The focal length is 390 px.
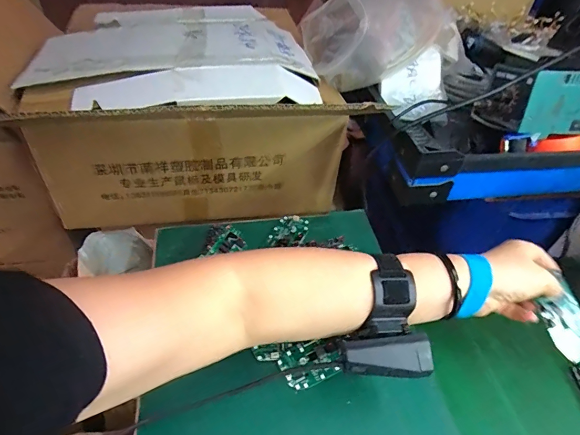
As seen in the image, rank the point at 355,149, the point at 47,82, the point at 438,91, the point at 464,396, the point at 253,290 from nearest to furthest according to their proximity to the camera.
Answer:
the point at 253,290, the point at 464,396, the point at 47,82, the point at 438,91, the point at 355,149

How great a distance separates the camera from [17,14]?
0.627m

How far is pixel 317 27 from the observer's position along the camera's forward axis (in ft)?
2.407

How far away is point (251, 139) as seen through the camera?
627 millimetres

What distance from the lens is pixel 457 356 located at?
40.3 cm

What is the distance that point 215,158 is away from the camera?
63.8 centimetres

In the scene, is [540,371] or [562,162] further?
[562,162]

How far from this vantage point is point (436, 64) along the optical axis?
0.649 metres

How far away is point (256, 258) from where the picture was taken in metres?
0.295

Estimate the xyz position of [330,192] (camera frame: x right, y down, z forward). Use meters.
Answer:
(0.076, -0.044, 0.750)

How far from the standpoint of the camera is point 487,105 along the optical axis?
648mm

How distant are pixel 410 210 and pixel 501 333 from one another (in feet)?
0.745

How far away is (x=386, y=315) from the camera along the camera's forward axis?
1.020 ft

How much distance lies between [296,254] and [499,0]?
2.626ft

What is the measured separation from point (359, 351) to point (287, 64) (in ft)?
1.514

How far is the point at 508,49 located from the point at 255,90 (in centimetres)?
36.4

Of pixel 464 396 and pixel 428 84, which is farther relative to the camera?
pixel 428 84

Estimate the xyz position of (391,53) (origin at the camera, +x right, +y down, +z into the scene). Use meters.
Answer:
(0.150, -0.238, 0.614)

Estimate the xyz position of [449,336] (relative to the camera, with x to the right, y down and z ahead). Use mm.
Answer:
(173, 131, 412)

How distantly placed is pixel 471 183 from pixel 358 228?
0.176m

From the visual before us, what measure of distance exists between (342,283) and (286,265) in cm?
4.8

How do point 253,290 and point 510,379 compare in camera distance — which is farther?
point 510,379

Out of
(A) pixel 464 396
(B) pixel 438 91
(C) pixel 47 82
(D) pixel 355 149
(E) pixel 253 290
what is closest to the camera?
(E) pixel 253 290
